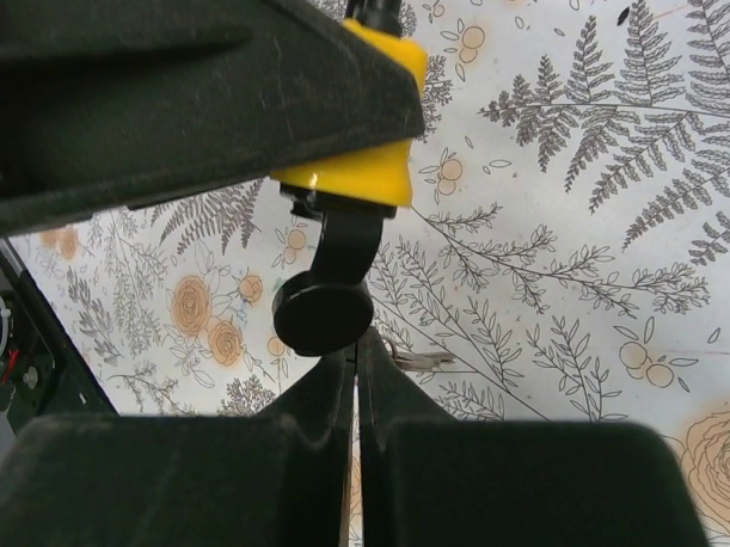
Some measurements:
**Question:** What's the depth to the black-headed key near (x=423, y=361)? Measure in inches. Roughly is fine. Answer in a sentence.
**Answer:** From the viewpoint of this photo, the black-headed key near (x=423, y=361) is 8 inches away.

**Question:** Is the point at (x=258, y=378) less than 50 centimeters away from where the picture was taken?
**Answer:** Yes

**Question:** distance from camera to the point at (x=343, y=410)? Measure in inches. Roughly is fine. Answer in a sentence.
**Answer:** From the viewpoint of this photo, the point at (x=343, y=410) is 3 inches away.

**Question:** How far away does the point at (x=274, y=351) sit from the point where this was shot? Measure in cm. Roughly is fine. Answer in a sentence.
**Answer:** Relative to the camera, the point at (x=274, y=351) sits at a depth of 26 centimeters.

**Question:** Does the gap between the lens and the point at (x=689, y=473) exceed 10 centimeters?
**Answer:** Yes

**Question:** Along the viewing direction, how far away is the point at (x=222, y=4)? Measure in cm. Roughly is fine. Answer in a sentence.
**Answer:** From the viewpoint of this photo, the point at (x=222, y=4) is 8 centimeters away.

